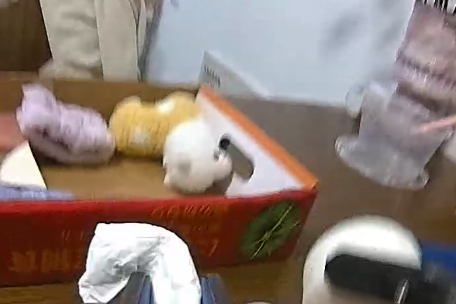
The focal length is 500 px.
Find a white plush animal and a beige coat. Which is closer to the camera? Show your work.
White plush animal: at (196, 159), depth: about 45.6 cm
Beige coat: at (74, 0), depth: about 109.9 cm
Depths: 45.6 < 109.9
Closer: white plush animal
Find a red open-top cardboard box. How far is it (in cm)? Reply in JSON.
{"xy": [74, 232], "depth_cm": 30.9}
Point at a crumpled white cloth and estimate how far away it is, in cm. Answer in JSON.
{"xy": [149, 266], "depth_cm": 14.7}
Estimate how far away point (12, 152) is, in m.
0.420
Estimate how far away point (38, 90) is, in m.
0.450
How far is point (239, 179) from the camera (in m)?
0.472
